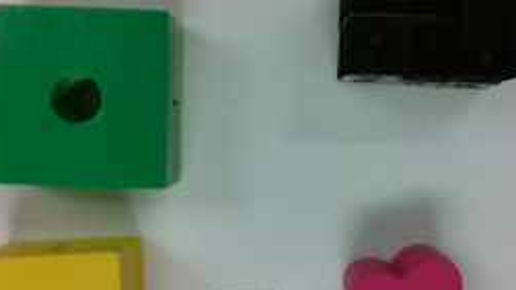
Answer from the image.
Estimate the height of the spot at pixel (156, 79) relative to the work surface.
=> ~1.1 inches.
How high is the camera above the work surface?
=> ~9.6 inches.
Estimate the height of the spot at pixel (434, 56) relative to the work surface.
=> ~1.4 inches.
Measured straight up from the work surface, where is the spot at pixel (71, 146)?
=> ~1.1 inches.
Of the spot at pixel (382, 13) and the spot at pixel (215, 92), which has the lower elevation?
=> The spot at pixel (215, 92).
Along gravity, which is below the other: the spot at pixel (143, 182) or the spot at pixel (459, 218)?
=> The spot at pixel (459, 218).
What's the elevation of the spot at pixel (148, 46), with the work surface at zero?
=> ~1.1 inches.
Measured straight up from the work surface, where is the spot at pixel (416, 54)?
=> ~1.4 inches.
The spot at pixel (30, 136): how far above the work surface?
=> ~1.1 inches.
